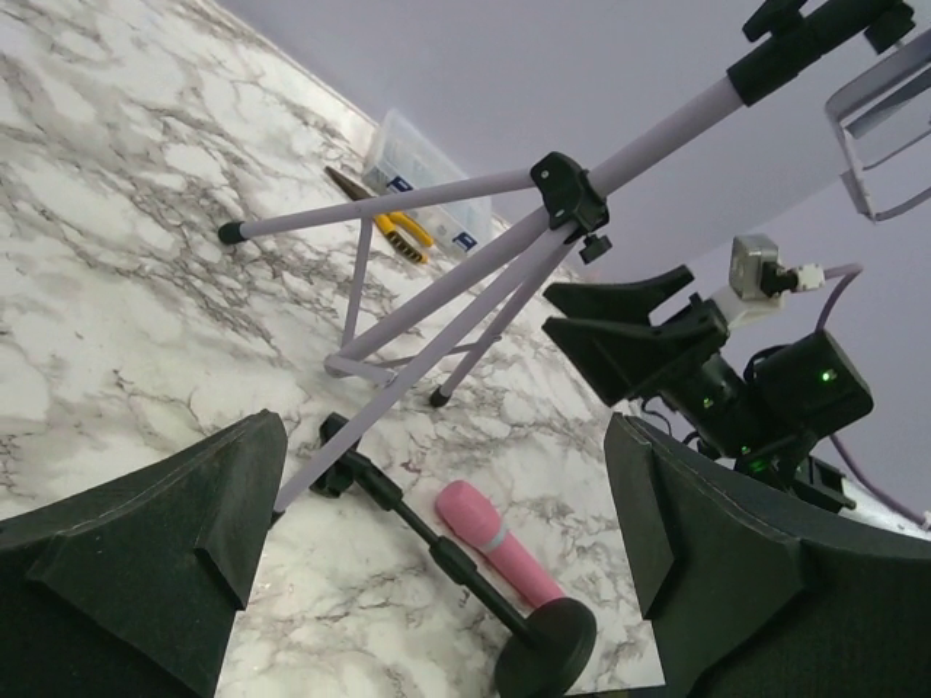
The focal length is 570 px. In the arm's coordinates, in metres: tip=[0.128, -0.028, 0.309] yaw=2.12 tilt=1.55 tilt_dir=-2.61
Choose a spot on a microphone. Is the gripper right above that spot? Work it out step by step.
Microphone: pixel (463, 508)
Where the gripper would land: (68, 623)
Gap right in the picture ≈ 0.279 m
Gap up in the picture ≈ 0.145 m
Picture right, in the arm's axes = (cos(yaw), sin(yaw)) = (cos(2.12), sin(2.12)) = (-0.522, 0.853)
Picture up, in the arm's axes = (-sin(yaw), cos(yaw)) = (-0.853, -0.522)
Move = gap right × picture right + gap up × picture up = 0.279 × (-0.522, 0.853) + 0.145 × (-0.853, -0.522) = (-0.269, 0.162) m
Target = tip + move = (0.128, -0.028) + (-0.269, 0.162) = (-0.141, 0.134) m
Distance to move = √((-0.269)² + 0.162²) = 0.314 m
Lined up (within 0.02 m)? 0.314 ≥ 0.02, so no
